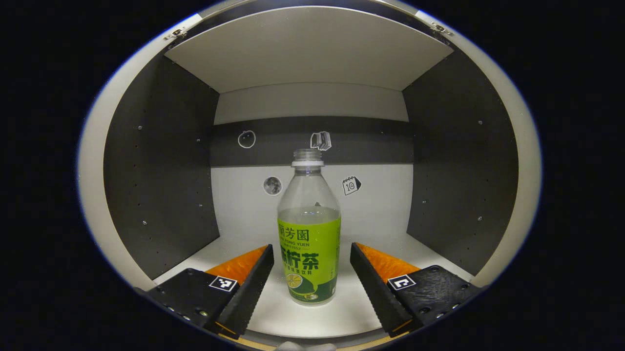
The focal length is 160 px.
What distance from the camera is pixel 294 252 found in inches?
4.64

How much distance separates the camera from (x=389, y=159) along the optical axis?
1.008 feet

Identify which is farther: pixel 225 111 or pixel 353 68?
pixel 225 111

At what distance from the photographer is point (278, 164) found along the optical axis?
0.993 ft

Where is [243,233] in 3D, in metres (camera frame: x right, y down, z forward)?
(-0.159, 0.149, 0.317)

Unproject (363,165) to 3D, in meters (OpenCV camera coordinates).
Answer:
(0.106, -0.029, 0.307)

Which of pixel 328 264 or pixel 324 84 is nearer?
pixel 328 264

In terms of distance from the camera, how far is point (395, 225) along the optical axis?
0.33 m

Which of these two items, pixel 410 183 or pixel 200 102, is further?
pixel 410 183

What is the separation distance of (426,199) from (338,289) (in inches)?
10.14

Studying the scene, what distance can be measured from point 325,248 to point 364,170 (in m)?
0.23

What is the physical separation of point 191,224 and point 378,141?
43.0 cm

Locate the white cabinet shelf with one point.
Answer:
(312, 317)

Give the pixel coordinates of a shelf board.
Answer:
(312, 48)

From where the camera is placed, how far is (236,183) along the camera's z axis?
305mm

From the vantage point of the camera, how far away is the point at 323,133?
29.9cm

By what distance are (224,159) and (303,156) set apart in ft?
0.81

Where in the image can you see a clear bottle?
[308, 244]

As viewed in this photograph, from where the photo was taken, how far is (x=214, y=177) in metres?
0.30

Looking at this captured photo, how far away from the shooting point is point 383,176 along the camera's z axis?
0.31 metres
